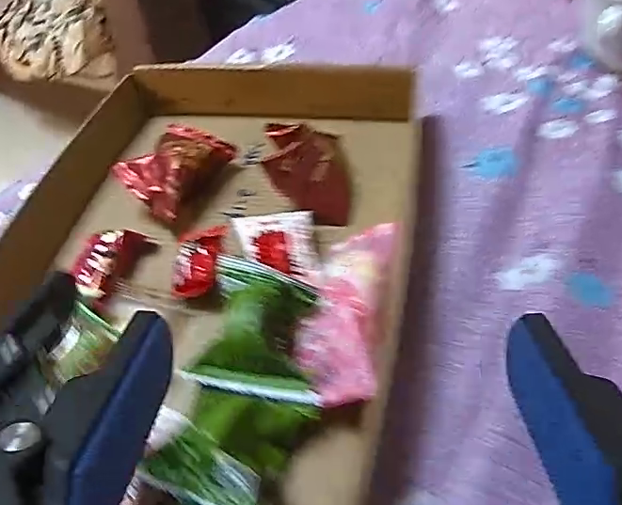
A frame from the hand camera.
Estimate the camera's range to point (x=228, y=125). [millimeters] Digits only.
381
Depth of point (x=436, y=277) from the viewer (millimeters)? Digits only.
268
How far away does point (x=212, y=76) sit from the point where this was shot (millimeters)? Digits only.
373
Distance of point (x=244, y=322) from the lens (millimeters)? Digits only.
225
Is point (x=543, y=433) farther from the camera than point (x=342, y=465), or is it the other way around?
point (x=342, y=465)
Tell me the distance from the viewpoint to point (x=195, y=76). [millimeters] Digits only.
377
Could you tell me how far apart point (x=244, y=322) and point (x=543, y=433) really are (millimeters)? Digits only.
146
